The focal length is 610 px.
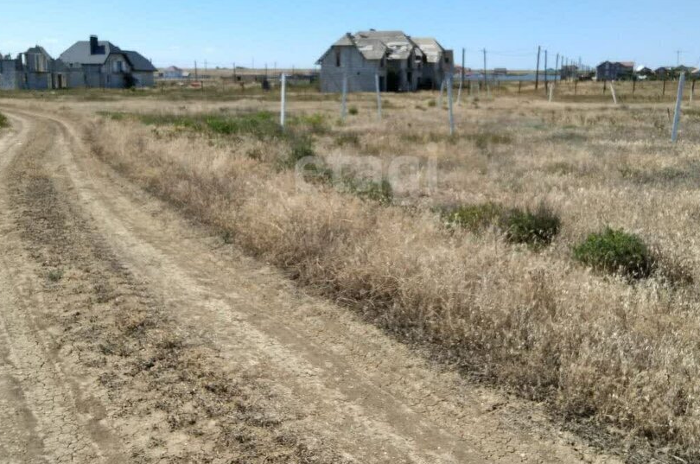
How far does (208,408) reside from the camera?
13.1 feet

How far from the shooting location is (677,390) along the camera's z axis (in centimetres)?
375

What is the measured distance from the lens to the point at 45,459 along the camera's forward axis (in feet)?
11.4

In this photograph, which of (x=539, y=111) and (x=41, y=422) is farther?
(x=539, y=111)

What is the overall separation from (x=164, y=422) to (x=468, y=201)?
6875 mm

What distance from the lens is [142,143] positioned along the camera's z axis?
16.4 metres

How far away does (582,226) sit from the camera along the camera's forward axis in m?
7.90

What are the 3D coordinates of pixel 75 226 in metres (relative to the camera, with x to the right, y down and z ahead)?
(-3.86, -0.08, 8.76)

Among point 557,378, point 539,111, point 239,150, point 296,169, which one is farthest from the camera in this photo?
point 539,111

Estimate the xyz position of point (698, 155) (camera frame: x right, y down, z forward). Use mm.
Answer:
(8602, -1897, 14833)

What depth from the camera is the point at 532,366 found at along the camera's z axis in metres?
4.30

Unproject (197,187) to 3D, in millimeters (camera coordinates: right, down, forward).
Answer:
(-2535, -737, 10258)

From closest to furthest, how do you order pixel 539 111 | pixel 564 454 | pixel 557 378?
pixel 564 454
pixel 557 378
pixel 539 111

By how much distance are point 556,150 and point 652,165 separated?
2.98 m

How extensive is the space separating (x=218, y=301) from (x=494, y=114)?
27.8 metres

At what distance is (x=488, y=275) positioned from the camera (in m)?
5.48

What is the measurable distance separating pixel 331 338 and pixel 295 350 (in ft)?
1.19

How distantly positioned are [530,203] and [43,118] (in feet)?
94.8

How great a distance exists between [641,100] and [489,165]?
3686 centimetres

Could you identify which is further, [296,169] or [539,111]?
[539,111]

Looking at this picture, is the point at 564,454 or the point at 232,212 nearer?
the point at 564,454

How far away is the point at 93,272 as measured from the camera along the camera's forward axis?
22.0 feet

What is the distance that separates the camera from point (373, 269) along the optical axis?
594 cm
